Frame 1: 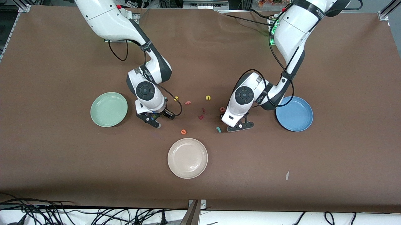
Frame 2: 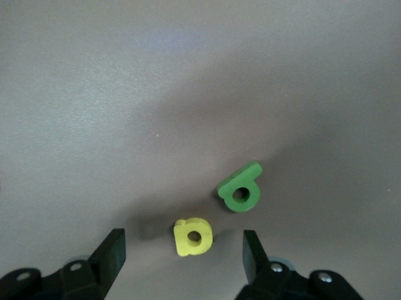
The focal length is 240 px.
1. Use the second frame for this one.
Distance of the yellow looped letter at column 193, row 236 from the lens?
about 16.9 cm
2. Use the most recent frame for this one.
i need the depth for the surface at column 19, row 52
about 14.6 cm
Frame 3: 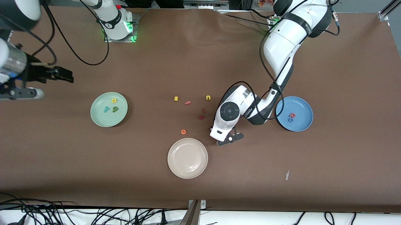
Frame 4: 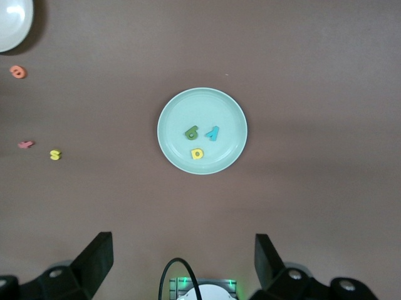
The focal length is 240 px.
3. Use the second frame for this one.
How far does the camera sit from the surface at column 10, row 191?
about 16.2 cm
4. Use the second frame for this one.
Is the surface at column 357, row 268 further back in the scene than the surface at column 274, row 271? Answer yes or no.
yes
